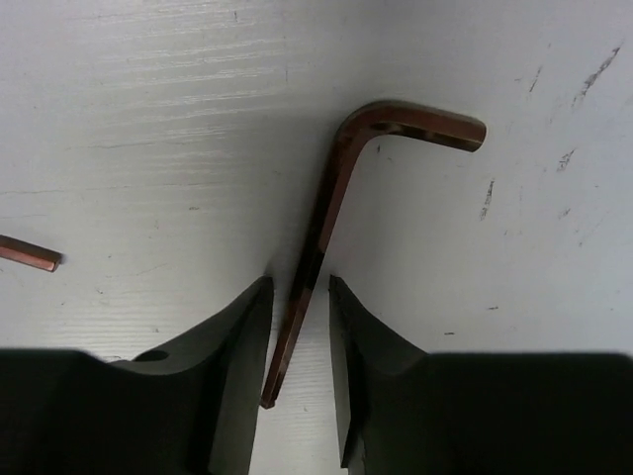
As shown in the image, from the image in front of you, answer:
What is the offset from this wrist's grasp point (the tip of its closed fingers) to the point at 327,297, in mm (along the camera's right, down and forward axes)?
(11, 5, 6)

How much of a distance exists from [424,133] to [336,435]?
0.192 m

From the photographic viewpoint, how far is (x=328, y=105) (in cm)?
10.9

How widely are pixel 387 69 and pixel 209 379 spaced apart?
87mm

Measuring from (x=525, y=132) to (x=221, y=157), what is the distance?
0.092 metres

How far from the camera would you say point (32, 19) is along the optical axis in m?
0.094

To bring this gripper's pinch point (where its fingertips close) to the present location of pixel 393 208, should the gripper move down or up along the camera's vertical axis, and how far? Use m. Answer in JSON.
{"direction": "up", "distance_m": 0.028}

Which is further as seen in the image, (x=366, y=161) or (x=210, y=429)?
(x=366, y=161)

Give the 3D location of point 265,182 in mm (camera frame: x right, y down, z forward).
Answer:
(-16, -19, 123)

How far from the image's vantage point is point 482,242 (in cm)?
14.1

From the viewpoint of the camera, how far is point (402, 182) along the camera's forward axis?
0.125 m

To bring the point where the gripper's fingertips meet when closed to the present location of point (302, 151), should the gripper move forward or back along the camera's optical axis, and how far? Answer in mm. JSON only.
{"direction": "back", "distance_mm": 32}

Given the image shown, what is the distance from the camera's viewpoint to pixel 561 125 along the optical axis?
114mm

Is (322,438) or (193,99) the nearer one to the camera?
(193,99)

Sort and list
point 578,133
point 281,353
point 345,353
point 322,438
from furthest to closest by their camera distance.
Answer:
point 322,438 > point 281,353 > point 578,133 > point 345,353

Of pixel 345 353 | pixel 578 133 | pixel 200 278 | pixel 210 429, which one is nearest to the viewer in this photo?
pixel 210 429

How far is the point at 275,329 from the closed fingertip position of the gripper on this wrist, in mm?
29

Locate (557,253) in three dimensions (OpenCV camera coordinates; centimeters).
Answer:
(9.1, 0.4, 14.5)

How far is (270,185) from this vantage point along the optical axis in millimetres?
124

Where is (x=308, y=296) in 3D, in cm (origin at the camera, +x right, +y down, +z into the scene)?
(-0.3, 2.0, 15.0)

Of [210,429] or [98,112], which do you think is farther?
[98,112]

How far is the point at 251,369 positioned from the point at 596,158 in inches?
4.93

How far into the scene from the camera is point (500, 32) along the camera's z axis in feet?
0.322

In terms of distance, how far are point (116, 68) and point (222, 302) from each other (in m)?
0.091

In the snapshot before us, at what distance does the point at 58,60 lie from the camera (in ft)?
0.327

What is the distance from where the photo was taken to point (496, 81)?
106mm

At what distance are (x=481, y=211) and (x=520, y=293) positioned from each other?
4.9cm
